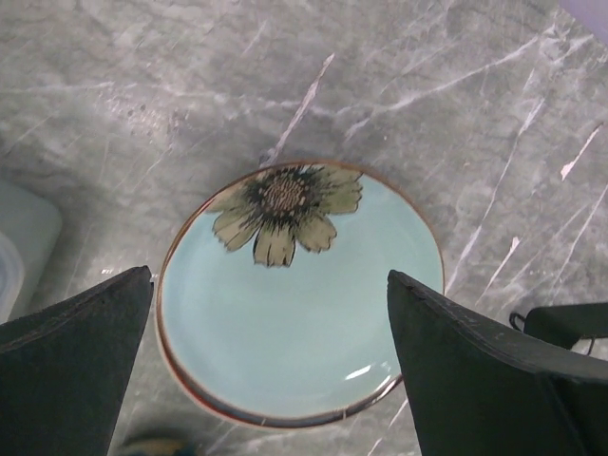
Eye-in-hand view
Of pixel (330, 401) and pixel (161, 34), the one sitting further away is pixel (330, 401).
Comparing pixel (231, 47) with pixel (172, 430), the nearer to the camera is pixel (231, 47).
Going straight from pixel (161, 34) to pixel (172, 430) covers 320 mm.
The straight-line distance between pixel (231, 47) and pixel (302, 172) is 104 mm.
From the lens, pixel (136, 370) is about 331 mm away.
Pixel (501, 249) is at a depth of 363 mm.
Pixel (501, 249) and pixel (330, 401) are 195 mm apart.
